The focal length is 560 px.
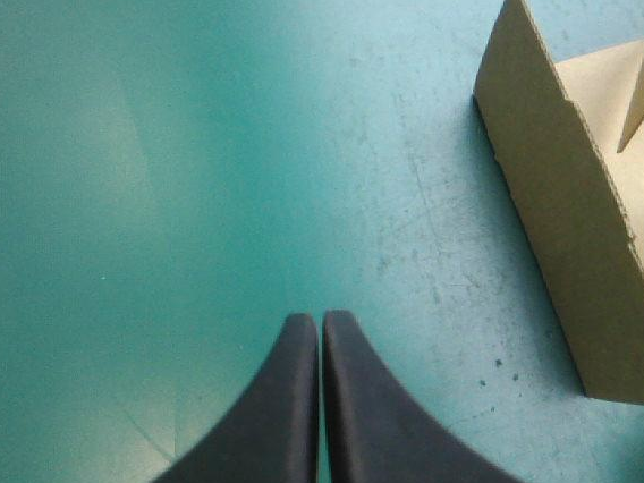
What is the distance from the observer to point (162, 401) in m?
0.320

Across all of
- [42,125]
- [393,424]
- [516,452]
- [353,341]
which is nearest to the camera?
[393,424]

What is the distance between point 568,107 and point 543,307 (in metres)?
0.119

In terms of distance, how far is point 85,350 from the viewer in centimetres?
33.2

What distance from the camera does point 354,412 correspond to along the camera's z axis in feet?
0.264

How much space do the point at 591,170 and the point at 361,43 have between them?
0.184 meters

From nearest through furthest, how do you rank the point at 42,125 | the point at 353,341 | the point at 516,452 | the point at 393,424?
the point at 393,424
the point at 353,341
the point at 516,452
the point at 42,125

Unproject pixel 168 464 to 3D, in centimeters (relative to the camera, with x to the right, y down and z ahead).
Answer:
(-8.3, 12.0, 31.2)

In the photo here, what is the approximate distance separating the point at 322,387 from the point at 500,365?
215 millimetres

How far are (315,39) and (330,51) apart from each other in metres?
0.014

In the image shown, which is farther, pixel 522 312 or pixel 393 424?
pixel 522 312

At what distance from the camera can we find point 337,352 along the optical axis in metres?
0.098

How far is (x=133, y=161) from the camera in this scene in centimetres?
35.7

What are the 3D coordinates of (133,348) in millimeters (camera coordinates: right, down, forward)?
(-109, 62, 329)

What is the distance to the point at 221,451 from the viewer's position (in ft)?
0.233

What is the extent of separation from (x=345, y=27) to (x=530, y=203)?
16.5 cm

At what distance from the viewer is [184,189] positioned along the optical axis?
1.144ft

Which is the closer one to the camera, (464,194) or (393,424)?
(393,424)

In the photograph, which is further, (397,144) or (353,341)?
(397,144)

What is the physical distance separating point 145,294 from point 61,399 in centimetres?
7.4

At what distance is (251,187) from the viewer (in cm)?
34.3

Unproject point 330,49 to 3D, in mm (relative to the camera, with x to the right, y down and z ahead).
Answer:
(6, -125, 358)

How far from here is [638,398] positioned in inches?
9.41
